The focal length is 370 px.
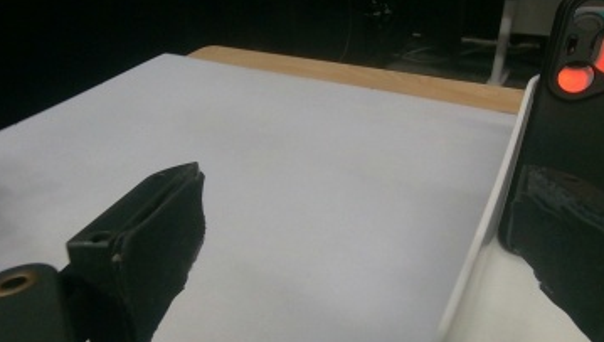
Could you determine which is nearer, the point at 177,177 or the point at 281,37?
the point at 177,177

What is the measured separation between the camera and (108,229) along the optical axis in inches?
2.56

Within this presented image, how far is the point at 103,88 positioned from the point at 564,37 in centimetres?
58.3

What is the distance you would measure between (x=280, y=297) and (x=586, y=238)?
199 millimetres

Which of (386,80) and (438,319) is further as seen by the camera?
(386,80)

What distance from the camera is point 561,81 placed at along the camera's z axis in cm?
20.8

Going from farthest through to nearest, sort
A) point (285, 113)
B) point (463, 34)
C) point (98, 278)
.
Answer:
1. point (463, 34)
2. point (285, 113)
3. point (98, 278)

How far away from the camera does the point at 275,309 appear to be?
0.769ft

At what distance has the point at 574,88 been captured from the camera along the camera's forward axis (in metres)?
0.205

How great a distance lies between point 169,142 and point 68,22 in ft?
3.223

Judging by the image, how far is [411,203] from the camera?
0.288 m

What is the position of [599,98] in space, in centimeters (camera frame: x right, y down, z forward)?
(17.1, -4.2, 20.0)

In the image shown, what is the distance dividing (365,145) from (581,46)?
0.191 m

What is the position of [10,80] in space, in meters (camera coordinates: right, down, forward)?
(-0.791, -0.248, 1.021)

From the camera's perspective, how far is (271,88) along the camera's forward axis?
1.594 feet

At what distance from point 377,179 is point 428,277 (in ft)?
0.339

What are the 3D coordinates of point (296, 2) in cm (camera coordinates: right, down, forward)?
(-2.0, -69.8, 150.1)

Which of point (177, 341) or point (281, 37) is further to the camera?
point (281, 37)

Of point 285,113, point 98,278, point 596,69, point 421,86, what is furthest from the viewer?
point 421,86

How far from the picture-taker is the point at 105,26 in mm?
1213

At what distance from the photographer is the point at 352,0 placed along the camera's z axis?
4.806 feet

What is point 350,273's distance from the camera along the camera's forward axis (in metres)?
0.246

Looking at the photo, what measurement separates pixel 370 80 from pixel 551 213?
458mm
